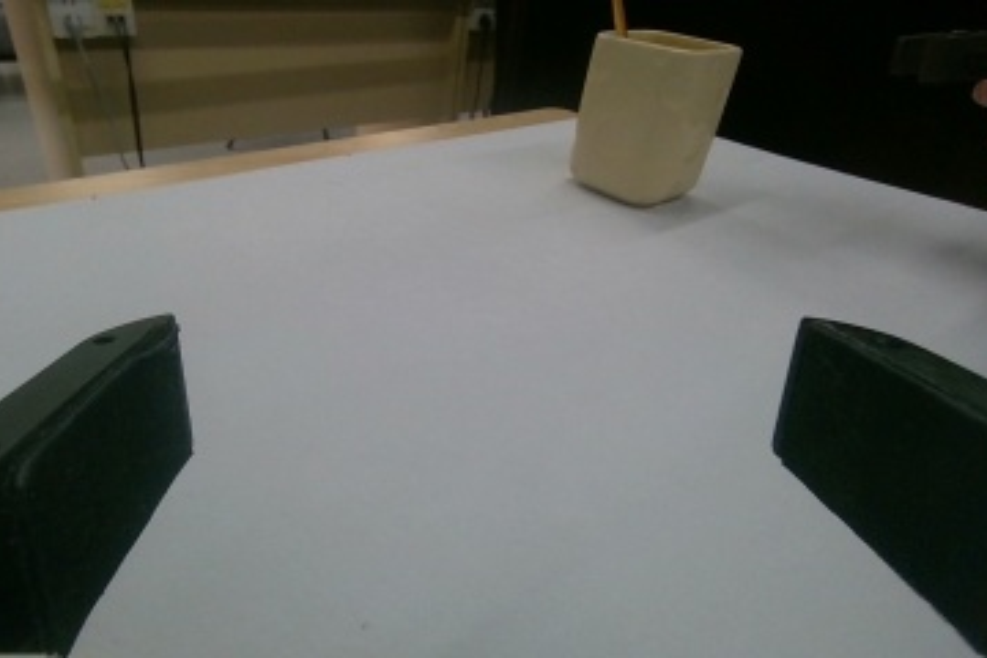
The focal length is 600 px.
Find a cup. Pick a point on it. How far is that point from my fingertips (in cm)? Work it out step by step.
Where the fingertips would meet: at (472, 340), depth: about 11.2 cm
Cup: at (659, 78), depth: about 39.9 cm
Ahead = object depth - fingertip depth = 39.9 - 11.2 = 28.7 cm
Right of the fingertips: about 15.2 cm
Down from the fingertips: about -17.1 cm
Straight-line distance = sqrt(ahead^2 + right^2 + down^2) = sqrt(28.7^2 + 15.2^2 + (-17.1)^2) = 36.7 cm
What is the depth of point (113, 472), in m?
0.074
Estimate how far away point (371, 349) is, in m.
0.275
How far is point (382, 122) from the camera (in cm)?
190.1
